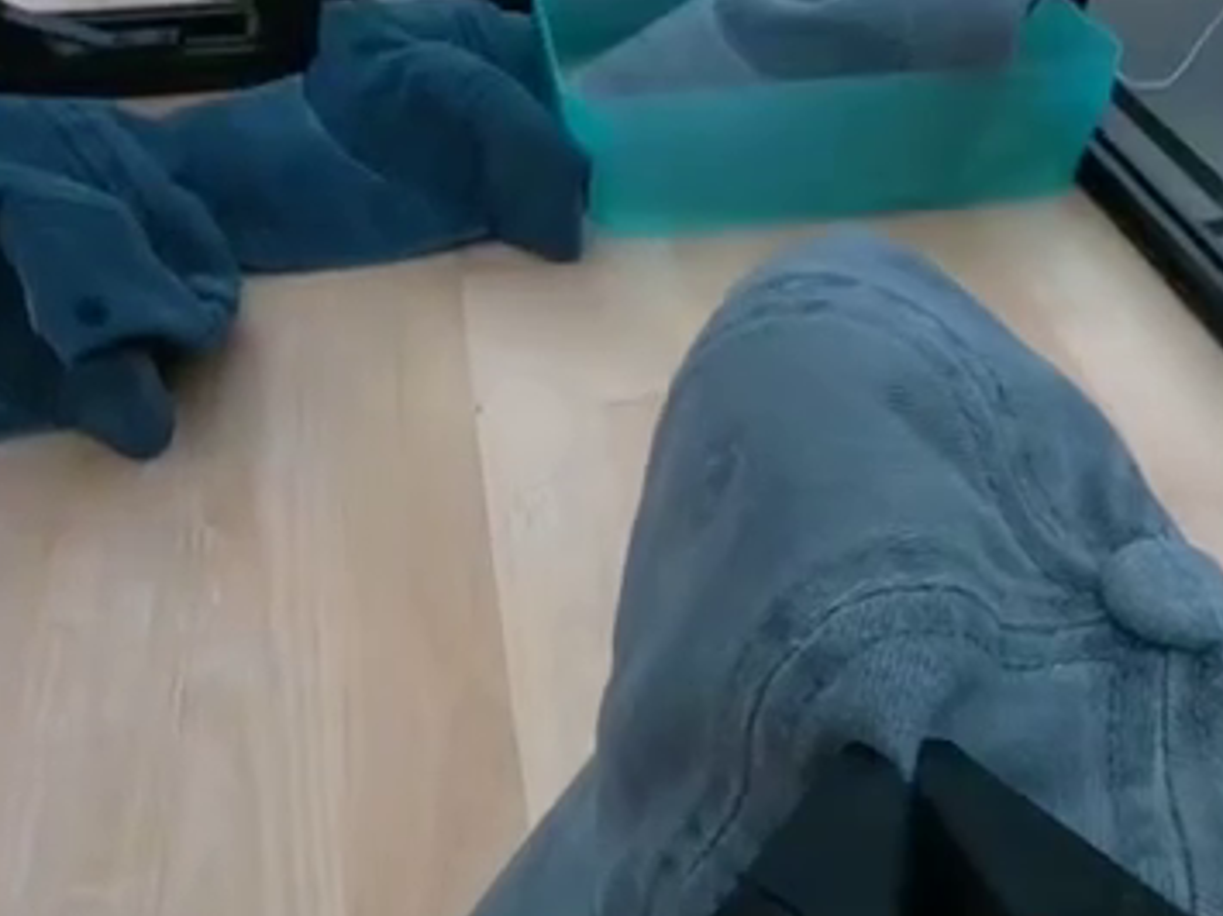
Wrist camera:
how wide would u say the top button located at <1166, 587> is
=> about 15 millimeters
Taking depth into account, what's the distance between the top button located at <1166, 587> and the grey hat located at <921, 573>?
=> about 30 millimeters
